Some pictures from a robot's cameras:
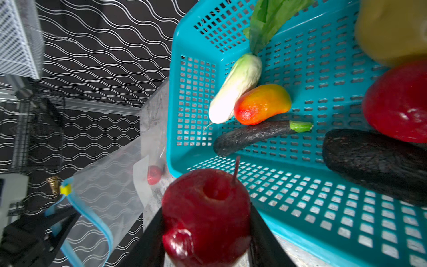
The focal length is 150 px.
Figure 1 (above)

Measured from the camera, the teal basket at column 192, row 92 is 305 millimetres away.
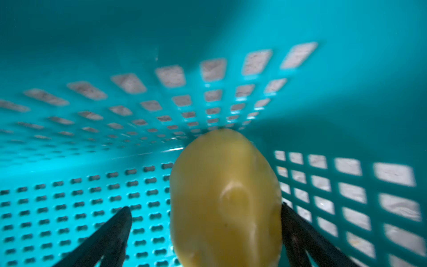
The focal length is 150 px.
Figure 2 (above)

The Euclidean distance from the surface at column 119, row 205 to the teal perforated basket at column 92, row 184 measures 28 millimetres.
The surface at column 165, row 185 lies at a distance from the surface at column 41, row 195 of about 103 millimetres.
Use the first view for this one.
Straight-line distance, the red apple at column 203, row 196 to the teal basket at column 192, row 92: 249 millimetres.
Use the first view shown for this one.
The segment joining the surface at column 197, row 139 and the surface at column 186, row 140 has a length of 26 millimetres.
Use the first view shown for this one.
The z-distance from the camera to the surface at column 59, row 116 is 549 millimetres.
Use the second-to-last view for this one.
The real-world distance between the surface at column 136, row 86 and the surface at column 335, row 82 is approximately 641 millimetres.
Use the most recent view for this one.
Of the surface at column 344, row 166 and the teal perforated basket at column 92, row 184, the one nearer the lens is the surface at column 344, row 166.
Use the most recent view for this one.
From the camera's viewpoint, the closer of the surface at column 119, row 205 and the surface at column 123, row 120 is the surface at column 123, row 120.
